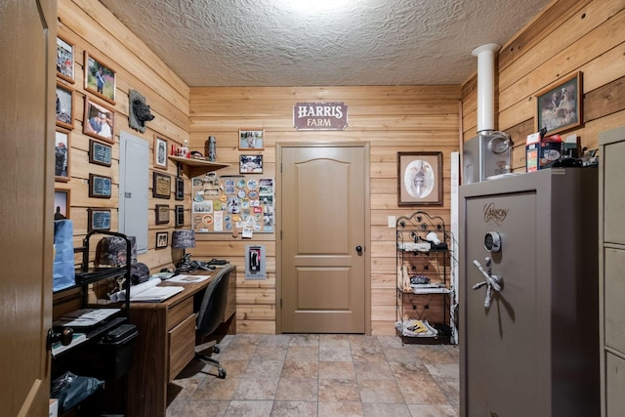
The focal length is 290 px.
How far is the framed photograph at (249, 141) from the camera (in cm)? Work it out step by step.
Endpoints: (238, 139), (264, 139)
Real span ≈ 27.7 cm
Span in the image = 264 − 238 = 26 px
Distance = focal length × real span ÷ span in the image = 290 × 27.7 ÷ 26 = 309.0 cm
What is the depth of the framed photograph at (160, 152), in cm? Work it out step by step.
Endpoints: (160, 138), (160, 167)
Real span ≈ 26.9 cm
Span in the image = 167 − 138 = 29 px
Distance = focal length × real span ÷ span in the image = 290 × 26.9 ÷ 29 = 269.0 cm
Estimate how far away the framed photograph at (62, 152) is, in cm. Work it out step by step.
Endpoints: (62, 131), (62, 179)
Real span ≈ 26.9 cm
Span in the image = 179 − 131 = 48 px
Distance = focal length × real span ÷ span in the image = 290 × 26.9 ÷ 48 = 162.5 cm
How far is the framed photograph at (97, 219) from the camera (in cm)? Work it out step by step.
Endpoints: (87, 219), (111, 219)
Real span ≈ 15.2 cm
Span in the image = 111 − 87 = 24 px
Distance = focal length × real span ÷ span in the image = 290 × 15.2 ÷ 24 = 183.7 cm
